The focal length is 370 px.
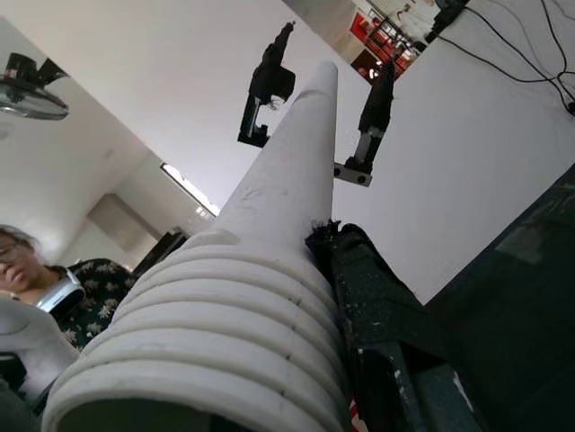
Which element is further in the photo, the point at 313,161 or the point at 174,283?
the point at 313,161

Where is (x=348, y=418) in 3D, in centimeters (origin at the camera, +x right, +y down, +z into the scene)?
(1.2, 3.9, 6.9)

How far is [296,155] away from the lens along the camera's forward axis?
149mm

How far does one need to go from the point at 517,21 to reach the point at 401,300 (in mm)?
1228

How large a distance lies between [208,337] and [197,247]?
2.4 cm

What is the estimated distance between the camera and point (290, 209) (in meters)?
0.106

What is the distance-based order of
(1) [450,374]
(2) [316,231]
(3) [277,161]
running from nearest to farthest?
1. (1) [450,374]
2. (2) [316,231]
3. (3) [277,161]

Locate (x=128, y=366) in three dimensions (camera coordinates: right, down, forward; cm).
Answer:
(-2.6, 2.5, 6.0)

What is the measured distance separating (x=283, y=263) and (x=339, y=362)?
0.022m

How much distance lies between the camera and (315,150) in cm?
16.4

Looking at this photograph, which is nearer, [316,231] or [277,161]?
[316,231]

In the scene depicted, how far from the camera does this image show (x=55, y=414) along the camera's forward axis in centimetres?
6.1

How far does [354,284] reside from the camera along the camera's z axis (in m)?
0.074

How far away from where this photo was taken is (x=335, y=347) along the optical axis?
0.236 ft

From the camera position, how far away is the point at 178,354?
60 mm

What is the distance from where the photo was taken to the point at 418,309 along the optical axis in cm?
7.1

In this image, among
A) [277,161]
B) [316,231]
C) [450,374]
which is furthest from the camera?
[277,161]

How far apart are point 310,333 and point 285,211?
1.68 inches

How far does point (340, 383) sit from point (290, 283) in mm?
22

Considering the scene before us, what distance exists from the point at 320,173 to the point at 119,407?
0.105m

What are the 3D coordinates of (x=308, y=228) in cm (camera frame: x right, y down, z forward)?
(0.6, 0.5, 10.2)

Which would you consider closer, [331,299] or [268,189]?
[331,299]

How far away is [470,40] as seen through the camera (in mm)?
998
